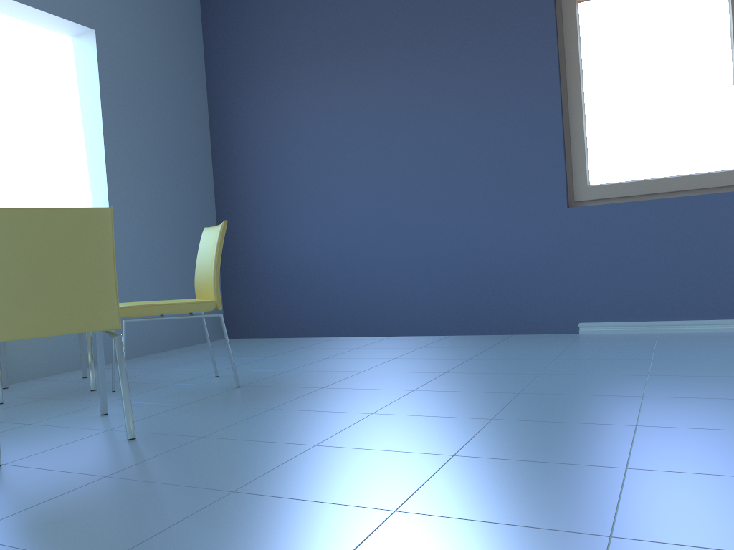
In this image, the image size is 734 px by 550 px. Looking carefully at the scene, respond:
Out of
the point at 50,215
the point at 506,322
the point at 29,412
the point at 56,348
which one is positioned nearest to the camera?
the point at 50,215

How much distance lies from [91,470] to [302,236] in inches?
112

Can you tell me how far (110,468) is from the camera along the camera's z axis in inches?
64.3

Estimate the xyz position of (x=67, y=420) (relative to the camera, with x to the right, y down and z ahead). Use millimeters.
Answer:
(-1056, 513, 2238)

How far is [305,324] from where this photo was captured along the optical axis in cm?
437

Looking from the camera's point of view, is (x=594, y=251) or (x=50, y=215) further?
(x=594, y=251)

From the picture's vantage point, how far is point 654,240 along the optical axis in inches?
133

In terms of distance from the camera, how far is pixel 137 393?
2680 mm

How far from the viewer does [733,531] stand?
103 centimetres

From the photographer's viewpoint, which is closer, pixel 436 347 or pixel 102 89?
pixel 436 347

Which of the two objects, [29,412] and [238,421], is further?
[29,412]

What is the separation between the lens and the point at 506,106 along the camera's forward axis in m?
3.70

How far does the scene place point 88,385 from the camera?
117 inches

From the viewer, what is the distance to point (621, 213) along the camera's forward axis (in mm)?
3448

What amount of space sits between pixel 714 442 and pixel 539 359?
1.32 m

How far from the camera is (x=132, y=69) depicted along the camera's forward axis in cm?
402

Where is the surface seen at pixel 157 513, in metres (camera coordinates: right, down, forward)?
(-0.43, 0.49, 1.29)

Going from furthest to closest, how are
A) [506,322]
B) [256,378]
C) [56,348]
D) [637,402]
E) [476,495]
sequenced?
[506,322] > [56,348] > [256,378] > [637,402] > [476,495]

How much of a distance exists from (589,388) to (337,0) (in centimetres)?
309

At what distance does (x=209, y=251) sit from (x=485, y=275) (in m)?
1.73

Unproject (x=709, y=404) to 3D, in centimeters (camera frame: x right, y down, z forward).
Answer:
(99, 38, 185)

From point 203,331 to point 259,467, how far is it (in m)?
3.06

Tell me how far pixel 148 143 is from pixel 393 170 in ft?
5.21
